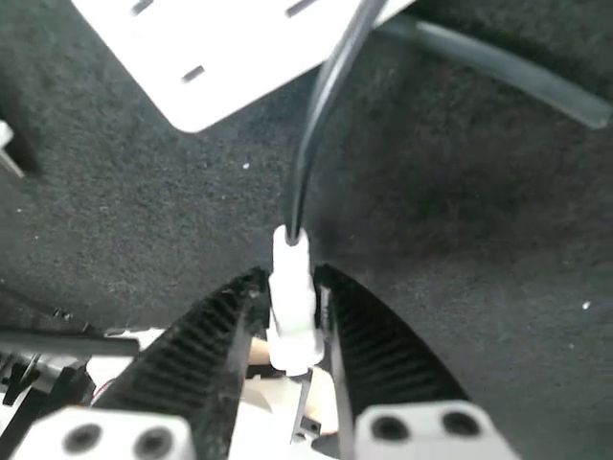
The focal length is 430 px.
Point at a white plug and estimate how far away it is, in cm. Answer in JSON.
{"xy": [291, 331], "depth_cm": 12.2}
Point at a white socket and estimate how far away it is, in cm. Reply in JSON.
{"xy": [240, 47], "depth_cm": 7.0}
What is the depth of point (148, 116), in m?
0.110
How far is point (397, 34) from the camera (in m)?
0.085
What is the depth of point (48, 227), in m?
0.152
